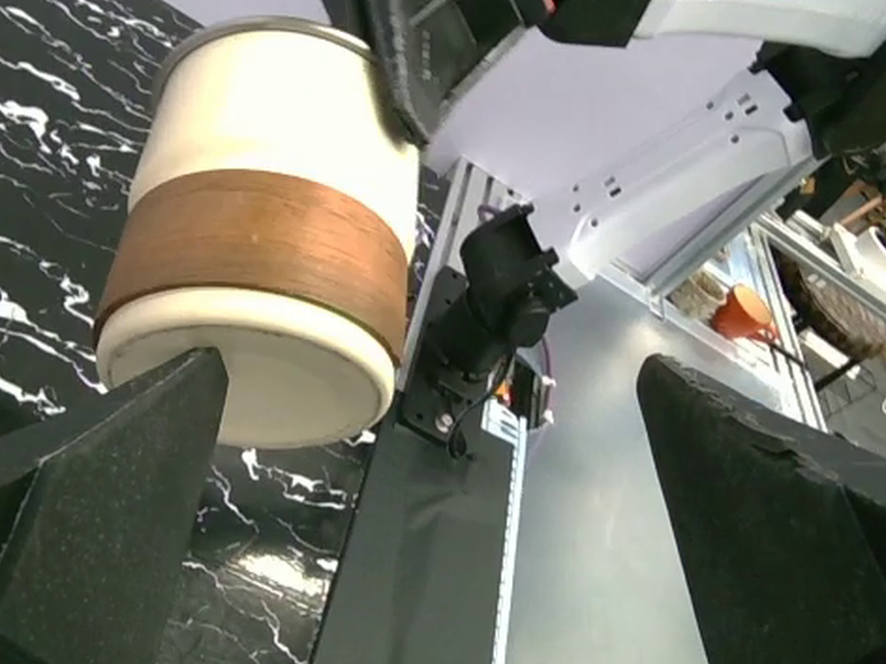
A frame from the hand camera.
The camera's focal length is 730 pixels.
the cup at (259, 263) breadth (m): 0.065
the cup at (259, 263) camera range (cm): 14.4
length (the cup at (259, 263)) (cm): 10.6
